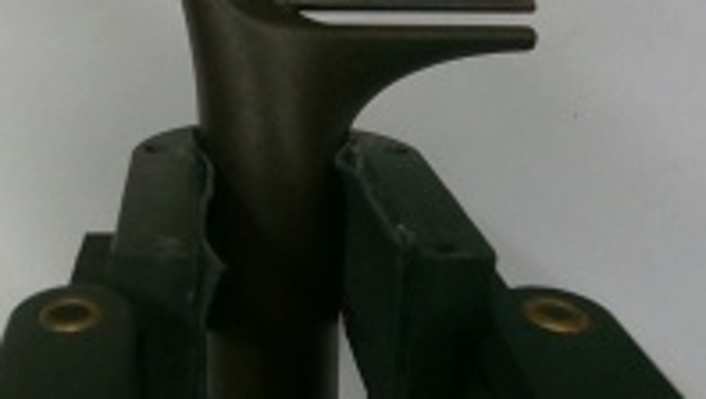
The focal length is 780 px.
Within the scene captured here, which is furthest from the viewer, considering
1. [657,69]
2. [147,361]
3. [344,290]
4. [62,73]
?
[657,69]

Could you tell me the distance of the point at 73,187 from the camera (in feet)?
0.538

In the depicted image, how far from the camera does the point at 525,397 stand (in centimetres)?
6.5

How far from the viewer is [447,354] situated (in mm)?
77

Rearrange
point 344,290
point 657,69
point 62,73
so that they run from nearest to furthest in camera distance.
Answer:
point 344,290 < point 62,73 < point 657,69

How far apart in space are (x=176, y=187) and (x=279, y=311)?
0.020 meters

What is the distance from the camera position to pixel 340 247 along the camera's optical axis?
0.095m

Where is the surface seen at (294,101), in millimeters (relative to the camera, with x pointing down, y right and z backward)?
(-11, -7, -89)

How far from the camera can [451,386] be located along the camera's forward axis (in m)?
0.078

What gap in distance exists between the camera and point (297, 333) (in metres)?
0.094

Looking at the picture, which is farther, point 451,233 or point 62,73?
point 62,73

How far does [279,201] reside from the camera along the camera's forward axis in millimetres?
92

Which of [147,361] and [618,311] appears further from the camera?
[618,311]

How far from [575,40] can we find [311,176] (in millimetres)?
122

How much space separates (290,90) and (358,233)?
18 millimetres

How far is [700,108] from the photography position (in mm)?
194

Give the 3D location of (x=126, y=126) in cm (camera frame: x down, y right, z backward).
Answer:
(-1.6, -5.1, -17.0)

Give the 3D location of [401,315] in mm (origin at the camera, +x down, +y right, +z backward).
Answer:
(11, 4, -75)

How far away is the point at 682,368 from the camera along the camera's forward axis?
17.5cm

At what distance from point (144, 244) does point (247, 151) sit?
21mm

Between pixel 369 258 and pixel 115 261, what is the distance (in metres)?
0.027

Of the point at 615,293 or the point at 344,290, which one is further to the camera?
the point at 615,293
